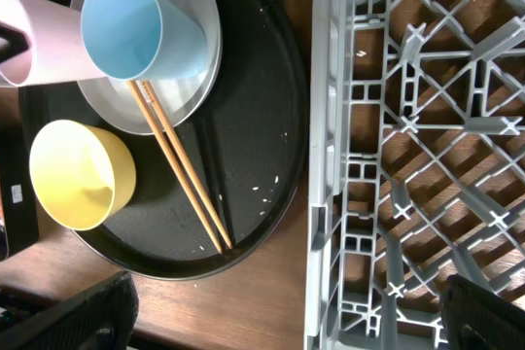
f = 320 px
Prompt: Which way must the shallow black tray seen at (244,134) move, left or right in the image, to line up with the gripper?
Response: right

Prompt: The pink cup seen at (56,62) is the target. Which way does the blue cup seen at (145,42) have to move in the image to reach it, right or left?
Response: left

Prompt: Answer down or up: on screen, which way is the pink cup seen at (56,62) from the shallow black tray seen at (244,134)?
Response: up

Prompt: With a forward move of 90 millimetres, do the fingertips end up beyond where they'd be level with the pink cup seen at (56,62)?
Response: no

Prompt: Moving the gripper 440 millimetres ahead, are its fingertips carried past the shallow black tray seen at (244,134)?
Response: yes

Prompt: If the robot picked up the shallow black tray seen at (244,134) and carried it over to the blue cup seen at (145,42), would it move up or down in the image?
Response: up

